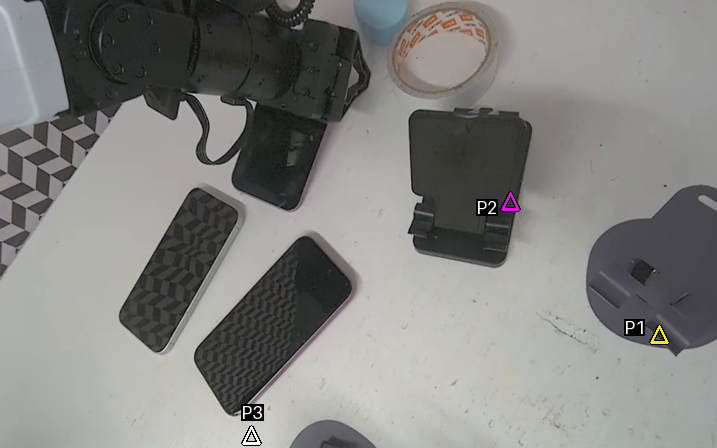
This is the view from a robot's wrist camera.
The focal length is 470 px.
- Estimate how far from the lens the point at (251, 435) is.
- Close to 0.359m.
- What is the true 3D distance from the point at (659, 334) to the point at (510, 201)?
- The distance is about 0.109m.
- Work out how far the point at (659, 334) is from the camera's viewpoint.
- The point at (659, 334) sits about 0.291m away.
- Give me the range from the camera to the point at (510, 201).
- Maybe 0.333m.
